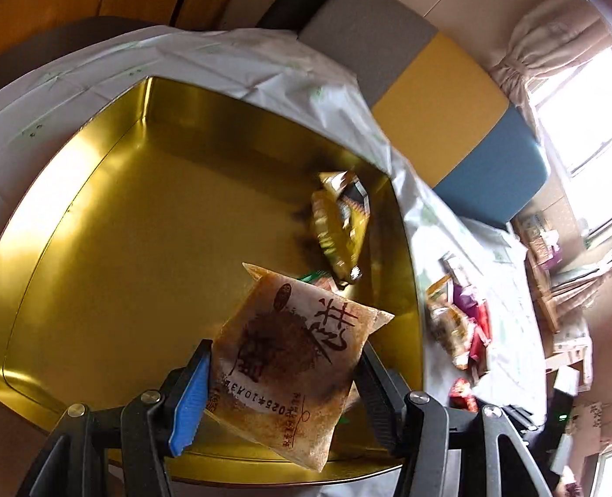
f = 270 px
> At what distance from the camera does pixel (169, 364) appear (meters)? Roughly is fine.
About 0.13 meters.
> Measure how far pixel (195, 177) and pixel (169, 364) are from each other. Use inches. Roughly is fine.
Straight line: 6 inches.
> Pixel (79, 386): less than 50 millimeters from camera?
no
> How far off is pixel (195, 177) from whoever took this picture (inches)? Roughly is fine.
It's roughly 8 inches from the lens.
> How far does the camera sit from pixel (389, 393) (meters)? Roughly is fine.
Its depth is about 0.07 meters.
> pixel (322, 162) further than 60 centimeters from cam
no
